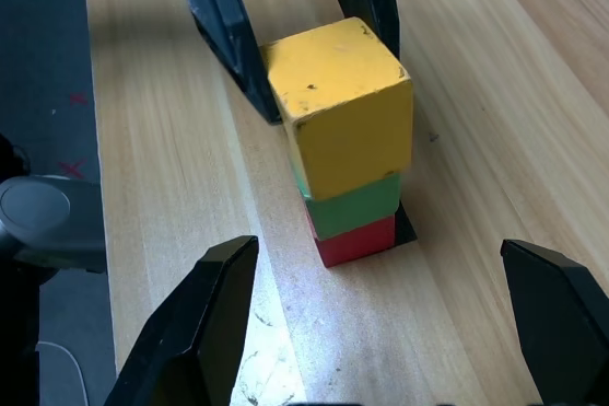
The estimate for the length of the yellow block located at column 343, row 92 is 5.6 centimetres.
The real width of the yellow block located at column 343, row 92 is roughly 4.0 centimetres.
